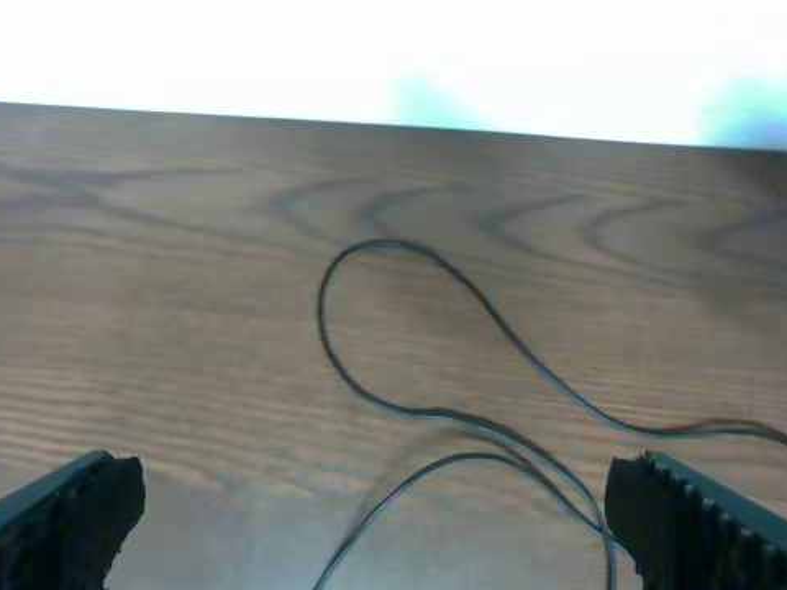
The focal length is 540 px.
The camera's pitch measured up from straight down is 20°.
